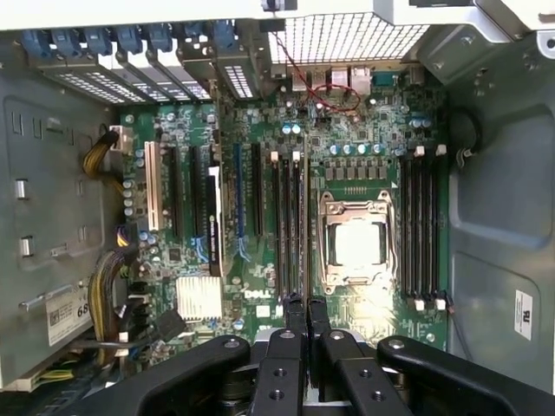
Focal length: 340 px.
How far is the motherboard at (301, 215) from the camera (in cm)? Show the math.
Physical span ≈ 32.0 cm
Edge pixels: (124, 224), (447, 209)
Span in the image = √((447 − 124)² + (224 − 209)²) = 323 px
Distance from the camera = focal length × physical span ÷ span in the image = 340 × 32.0 ÷ 323 = 33.7 cm
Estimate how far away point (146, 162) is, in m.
0.33
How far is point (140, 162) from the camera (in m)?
0.34
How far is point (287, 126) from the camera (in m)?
0.33
